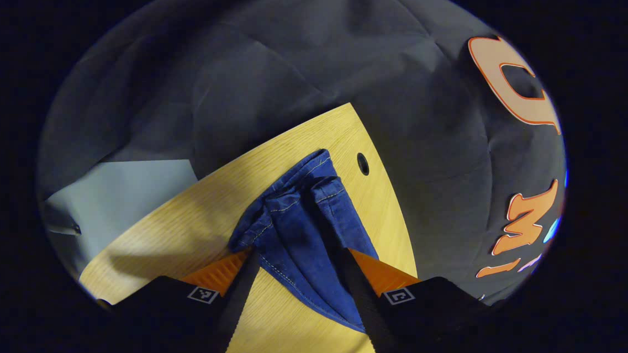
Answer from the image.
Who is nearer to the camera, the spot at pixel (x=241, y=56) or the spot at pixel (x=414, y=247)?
The spot at pixel (x=241, y=56) is closer to the camera.
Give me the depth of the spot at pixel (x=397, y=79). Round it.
About 33 centimetres.
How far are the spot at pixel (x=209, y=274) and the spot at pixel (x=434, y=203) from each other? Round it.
~62 centimetres
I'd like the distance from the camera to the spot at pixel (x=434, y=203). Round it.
It's 48 centimetres away.
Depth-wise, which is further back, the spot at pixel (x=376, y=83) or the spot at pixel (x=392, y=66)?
I'd go with the spot at pixel (x=376, y=83).
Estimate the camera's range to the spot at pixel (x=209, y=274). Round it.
Around 8 centimetres.
